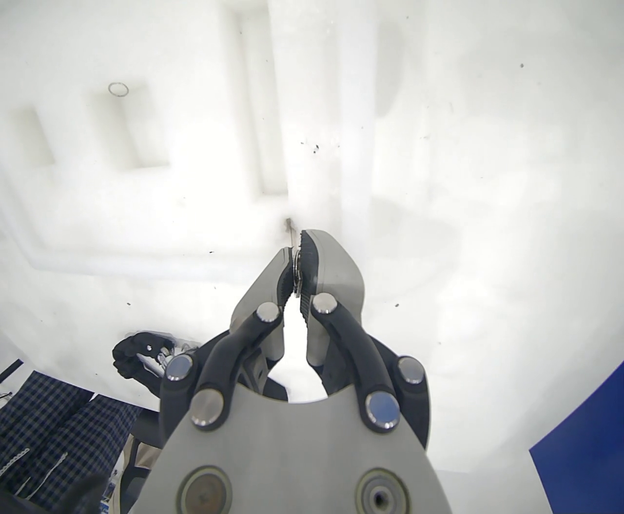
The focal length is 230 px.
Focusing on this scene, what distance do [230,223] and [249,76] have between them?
0.09 meters

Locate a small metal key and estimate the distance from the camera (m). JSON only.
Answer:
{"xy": [292, 235], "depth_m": 0.154}

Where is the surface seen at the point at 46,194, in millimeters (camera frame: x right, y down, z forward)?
(-215, -48, 184)

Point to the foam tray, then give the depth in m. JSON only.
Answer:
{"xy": [145, 204], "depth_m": 0.167}

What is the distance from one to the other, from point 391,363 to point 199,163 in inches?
5.83

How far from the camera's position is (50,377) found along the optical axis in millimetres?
638

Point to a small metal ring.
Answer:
[119,88]

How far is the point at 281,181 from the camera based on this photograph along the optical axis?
142 mm

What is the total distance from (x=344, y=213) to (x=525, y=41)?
13.2cm

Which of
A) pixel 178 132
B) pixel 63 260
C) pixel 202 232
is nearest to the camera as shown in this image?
pixel 178 132

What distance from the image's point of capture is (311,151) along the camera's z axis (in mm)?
127

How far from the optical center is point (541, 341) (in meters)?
0.19

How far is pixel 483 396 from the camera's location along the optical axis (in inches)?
9.59

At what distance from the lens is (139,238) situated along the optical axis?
0.600 ft

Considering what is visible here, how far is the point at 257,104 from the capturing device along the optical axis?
0.12m

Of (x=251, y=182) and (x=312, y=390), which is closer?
(x=251, y=182)

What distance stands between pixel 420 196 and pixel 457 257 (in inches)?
2.31

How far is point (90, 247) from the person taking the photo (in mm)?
199

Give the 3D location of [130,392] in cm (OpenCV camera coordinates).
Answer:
(-31.8, 26.3, 41.7)

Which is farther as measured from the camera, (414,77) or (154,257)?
(154,257)
